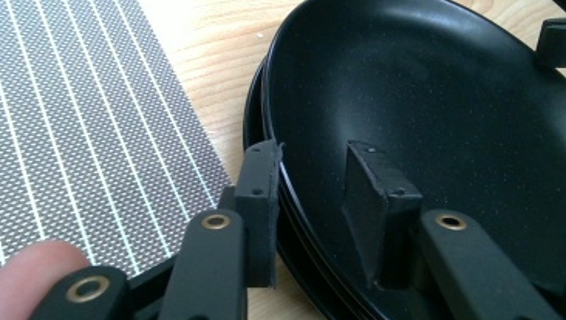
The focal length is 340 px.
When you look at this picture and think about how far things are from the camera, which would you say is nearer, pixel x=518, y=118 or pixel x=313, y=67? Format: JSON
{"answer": "pixel x=313, y=67"}
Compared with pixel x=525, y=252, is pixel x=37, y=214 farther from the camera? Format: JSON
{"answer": false}
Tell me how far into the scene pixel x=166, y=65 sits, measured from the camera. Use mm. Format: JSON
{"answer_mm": 182}
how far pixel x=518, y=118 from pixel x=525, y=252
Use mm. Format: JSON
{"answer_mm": 94}
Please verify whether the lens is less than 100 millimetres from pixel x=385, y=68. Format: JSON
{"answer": false}
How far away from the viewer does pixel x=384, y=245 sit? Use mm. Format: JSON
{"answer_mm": 78}
